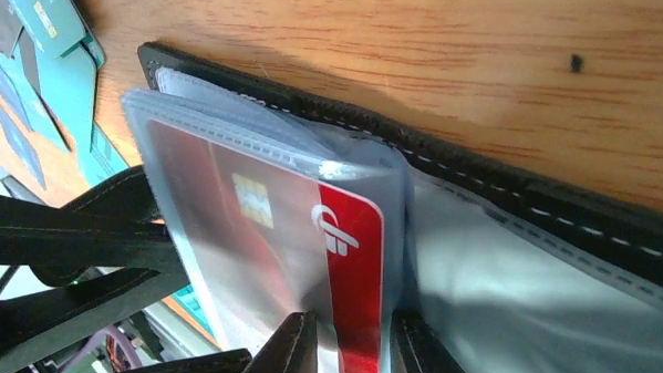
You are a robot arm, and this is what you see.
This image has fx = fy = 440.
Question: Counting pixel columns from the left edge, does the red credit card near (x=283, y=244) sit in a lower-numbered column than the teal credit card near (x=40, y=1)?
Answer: no

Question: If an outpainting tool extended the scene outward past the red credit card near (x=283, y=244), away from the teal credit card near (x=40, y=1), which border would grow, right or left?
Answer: right

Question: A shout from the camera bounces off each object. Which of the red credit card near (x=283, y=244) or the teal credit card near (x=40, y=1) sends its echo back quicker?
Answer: the red credit card

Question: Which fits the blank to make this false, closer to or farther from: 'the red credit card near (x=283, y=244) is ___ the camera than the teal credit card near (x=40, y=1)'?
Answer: farther from

